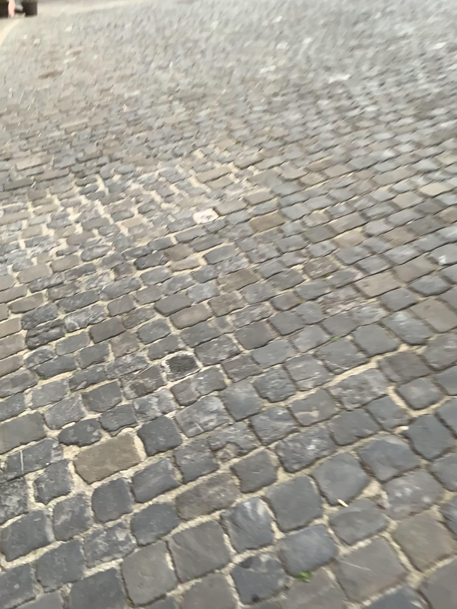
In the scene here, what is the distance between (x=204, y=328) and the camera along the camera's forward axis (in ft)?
6.82

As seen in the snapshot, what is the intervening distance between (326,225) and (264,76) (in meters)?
3.05

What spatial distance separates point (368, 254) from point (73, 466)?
1.53 metres

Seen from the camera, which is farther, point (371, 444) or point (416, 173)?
point (416, 173)

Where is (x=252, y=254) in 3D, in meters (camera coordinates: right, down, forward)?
(0.11, -0.23, 2.45)

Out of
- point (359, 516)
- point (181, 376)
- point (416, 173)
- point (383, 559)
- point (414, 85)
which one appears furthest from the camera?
point (414, 85)

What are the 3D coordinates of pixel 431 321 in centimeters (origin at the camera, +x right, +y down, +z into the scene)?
(77, 7, 193)

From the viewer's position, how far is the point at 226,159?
3.44 m

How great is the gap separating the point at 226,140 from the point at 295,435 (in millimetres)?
2673

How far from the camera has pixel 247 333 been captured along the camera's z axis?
2025mm

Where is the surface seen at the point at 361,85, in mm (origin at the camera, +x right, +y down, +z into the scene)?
(1138, -1867, 4355)

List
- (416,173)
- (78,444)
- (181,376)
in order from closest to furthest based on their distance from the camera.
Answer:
(78,444)
(181,376)
(416,173)

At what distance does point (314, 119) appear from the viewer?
151 inches

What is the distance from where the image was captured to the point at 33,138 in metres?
4.33

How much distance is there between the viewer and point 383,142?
3.31 meters

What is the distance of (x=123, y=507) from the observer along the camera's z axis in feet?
4.88

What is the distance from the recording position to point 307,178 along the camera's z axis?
9.94 ft

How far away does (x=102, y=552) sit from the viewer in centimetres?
138

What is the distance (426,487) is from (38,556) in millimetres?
1092

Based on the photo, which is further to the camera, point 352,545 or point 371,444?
point 371,444

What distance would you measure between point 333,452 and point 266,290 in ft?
2.81

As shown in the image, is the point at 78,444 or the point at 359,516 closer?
the point at 359,516

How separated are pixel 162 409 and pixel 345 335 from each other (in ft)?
2.43
